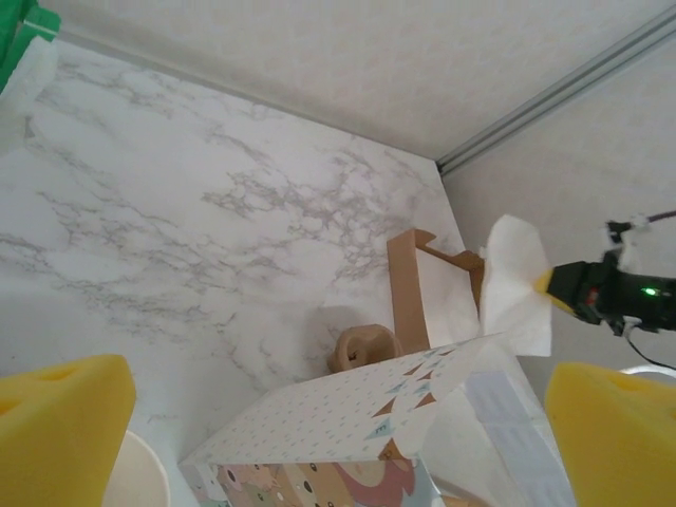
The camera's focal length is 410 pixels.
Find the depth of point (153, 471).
Estimated at 21.6 centimetres.
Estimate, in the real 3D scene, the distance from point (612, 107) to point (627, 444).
They're about 83.4 centimetres apart.
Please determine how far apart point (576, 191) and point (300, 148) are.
Best guess: 51.8 centimetres.
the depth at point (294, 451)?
Around 23.7 centimetres.
